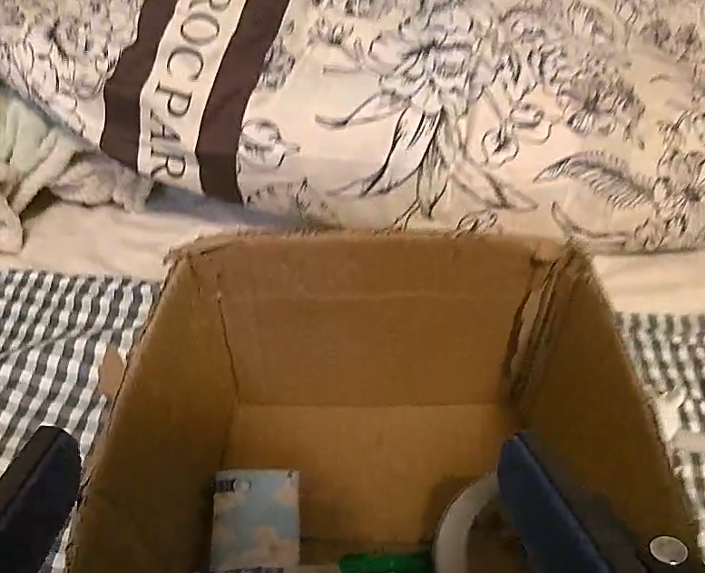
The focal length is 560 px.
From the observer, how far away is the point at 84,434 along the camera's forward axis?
365 mm

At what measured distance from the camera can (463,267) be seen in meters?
0.311

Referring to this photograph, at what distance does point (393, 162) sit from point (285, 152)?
0.091 m

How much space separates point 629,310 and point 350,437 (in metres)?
0.295

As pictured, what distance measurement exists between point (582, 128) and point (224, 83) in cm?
32.8

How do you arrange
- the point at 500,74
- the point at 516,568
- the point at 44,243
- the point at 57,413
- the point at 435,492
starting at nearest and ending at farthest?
the point at 516,568 < the point at 435,492 < the point at 57,413 < the point at 500,74 < the point at 44,243

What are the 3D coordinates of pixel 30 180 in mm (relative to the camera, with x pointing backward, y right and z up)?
(-535, -351, 118)

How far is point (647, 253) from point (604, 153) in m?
0.132

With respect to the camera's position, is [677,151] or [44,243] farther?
[44,243]

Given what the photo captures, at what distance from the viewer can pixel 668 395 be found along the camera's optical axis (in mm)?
399

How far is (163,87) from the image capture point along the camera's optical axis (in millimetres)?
440

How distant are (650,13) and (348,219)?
21.41 inches

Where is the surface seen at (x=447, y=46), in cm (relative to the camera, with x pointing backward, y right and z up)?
(-48.2, 9.3, 22.1)

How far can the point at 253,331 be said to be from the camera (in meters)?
0.344

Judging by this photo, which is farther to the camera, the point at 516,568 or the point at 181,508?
the point at 516,568

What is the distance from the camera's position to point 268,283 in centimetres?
31.9

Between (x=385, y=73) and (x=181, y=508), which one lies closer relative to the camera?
(x=181, y=508)

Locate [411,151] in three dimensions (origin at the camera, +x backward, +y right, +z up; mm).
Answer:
(-464, 51, 114)

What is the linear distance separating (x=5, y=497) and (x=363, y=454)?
1.005ft

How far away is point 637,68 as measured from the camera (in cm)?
54.1

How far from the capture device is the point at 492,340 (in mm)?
349

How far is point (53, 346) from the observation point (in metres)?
0.422

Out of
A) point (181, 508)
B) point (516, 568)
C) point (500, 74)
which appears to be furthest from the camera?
point (500, 74)
